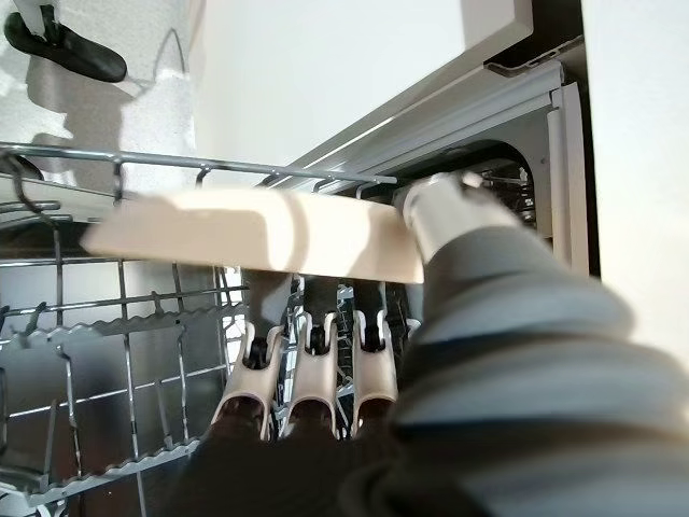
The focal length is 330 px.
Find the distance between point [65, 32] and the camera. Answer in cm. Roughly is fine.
59cm
